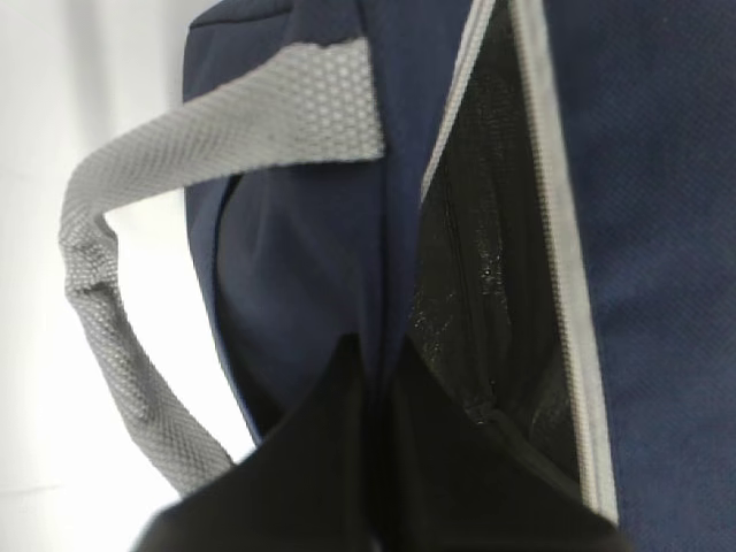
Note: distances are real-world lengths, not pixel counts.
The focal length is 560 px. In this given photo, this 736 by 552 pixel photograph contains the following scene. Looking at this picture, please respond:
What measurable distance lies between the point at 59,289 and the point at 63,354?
0.037 metres

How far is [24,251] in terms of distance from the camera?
307mm

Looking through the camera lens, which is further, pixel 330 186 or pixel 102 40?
pixel 102 40

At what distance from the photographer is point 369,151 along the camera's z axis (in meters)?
0.090

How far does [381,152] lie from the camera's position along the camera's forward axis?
0.091 meters

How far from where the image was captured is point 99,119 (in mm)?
306

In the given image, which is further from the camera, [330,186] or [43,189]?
[43,189]

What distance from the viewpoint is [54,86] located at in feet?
0.984

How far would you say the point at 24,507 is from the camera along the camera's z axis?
32.2 centimetres

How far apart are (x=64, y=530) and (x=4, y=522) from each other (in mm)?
33

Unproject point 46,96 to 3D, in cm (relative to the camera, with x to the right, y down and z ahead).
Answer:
(-16.9, -8.5, 30.0)

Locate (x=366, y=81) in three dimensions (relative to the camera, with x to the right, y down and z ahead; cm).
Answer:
(0.0, -2.7, 8.7)

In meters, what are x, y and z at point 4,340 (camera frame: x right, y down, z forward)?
(-0.198, 0.045, 0.310)

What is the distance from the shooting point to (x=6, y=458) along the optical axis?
317 millimetres

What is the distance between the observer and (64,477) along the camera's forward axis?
0.324 m

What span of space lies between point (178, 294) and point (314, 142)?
0.256 m

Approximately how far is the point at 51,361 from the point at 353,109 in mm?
297

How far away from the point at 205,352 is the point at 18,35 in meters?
0.194

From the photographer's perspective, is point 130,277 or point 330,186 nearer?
point 330,186

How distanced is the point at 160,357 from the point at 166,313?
0.026 m

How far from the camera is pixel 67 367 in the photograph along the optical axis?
0.318 meters
